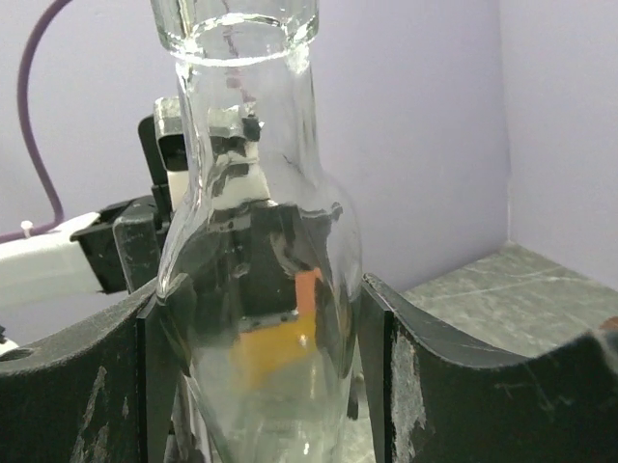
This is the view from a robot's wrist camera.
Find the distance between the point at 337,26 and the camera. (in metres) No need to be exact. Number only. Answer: 0.67
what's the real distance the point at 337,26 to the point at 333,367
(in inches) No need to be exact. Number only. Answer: 26
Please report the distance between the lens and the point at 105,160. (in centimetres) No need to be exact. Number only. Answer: 63
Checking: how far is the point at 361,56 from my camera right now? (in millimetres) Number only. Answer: 701
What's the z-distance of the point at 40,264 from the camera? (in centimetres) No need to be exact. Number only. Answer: 33
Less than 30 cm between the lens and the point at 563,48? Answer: no
